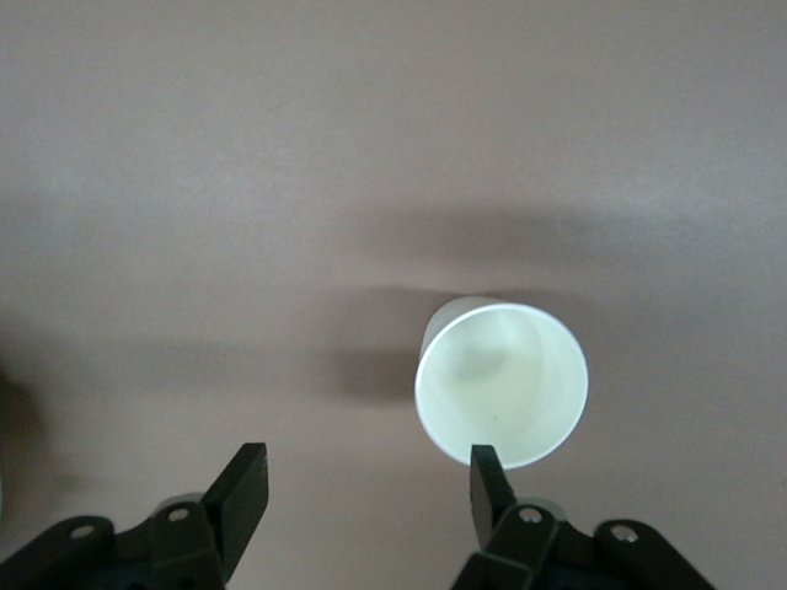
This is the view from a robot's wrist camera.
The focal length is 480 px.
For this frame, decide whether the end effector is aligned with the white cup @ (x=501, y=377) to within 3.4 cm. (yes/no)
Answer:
no
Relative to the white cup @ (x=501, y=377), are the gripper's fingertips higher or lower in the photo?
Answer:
lower
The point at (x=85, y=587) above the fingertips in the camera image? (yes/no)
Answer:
no
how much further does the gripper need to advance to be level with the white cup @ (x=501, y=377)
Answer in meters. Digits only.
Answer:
0.122
